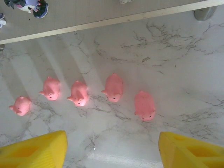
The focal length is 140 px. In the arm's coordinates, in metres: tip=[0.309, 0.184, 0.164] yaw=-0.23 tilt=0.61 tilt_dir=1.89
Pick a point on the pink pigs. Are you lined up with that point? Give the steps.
Pink pigs: at (114, 87)
Spot straight below the gripper: (141, 115)
Error right in the image ≈ -0.043 m
Error up in the image ≈ 0.043 m
Image right, in the arm's axes = (cos(yaw), sin(yaw)) = (cos(-0.23), sin(-0.23)) = (0.974, -0.228)
Image up, in the arm's axes = (-sin(yaw), cos(yaw)) = (0.228, 0.974)
Move = error right · image right + error up · image up = -0.043 · (0.974, -0.228) + 0.043 · (0.228, 0.974) = (-0.032, 0.052) m
Target = tip + move = (0.309, 0.184) + (-0.032, 0.052) = (0.277, 0.236) m
Length of the move = √((-0.032)² + 0.052²) = 0.061 m
Lined up (within 0.02 m)? 0.061 ≥ 0.02, so no
